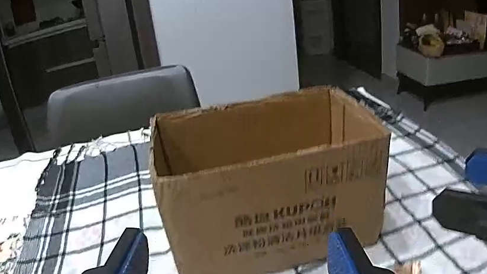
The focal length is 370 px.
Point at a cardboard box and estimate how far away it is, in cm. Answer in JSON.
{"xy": [253, 183], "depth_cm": 32.8}
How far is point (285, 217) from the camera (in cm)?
35.3
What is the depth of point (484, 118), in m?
2.10
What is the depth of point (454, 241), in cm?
38.3
